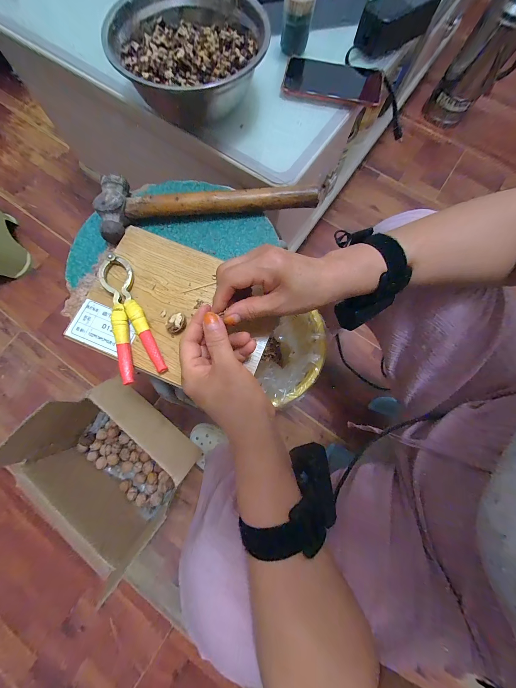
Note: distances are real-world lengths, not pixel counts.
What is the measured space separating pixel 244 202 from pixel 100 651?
107.7 centimetres

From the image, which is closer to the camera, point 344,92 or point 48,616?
point 344,92

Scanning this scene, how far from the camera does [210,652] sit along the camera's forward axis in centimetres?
23.0

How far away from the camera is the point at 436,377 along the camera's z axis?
0.374 metres

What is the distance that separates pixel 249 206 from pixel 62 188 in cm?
95.9

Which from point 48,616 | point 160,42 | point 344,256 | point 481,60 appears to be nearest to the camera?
point 344,256

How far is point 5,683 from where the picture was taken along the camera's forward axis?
63.2 centimetres

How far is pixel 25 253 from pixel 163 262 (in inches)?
32.91

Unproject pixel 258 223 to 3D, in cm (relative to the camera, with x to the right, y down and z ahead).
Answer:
(-0.1, -17.6, 34.6)

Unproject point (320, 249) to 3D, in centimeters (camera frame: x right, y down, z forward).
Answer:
(20.9, -32.9, 83.7)

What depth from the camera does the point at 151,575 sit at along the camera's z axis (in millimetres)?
677

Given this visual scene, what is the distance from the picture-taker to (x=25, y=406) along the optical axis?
703mm

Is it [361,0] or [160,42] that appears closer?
[160,42]

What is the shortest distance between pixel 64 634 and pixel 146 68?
1.206 meters

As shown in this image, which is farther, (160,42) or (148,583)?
(148,583)

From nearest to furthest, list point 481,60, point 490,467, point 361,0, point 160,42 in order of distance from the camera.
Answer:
1. point 490,467
2. point 160,42
3. point 361,0
4. point 481,60

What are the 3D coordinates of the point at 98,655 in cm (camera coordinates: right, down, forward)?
(-39.9, 76.8, 65.0)

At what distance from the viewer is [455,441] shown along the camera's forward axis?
326 mm

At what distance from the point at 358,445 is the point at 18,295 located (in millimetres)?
1151

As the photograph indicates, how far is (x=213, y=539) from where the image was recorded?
0.263 m

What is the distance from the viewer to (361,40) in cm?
39.9

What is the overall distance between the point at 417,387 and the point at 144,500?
0.692 metres

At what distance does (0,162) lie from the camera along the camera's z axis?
862 millimetres
